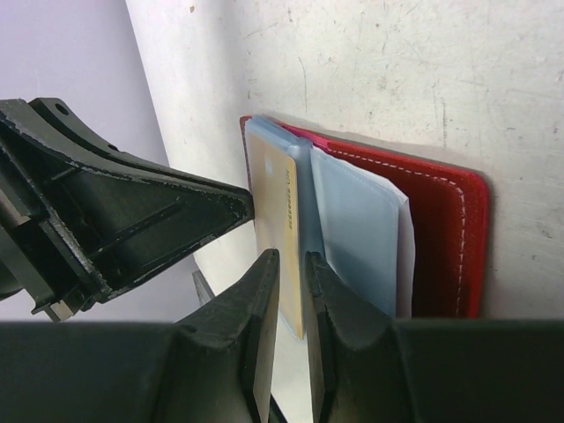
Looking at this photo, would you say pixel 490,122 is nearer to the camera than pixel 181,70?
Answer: yes
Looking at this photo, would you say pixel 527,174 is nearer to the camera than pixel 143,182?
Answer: yes
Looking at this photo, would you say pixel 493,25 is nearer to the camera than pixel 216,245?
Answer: yes
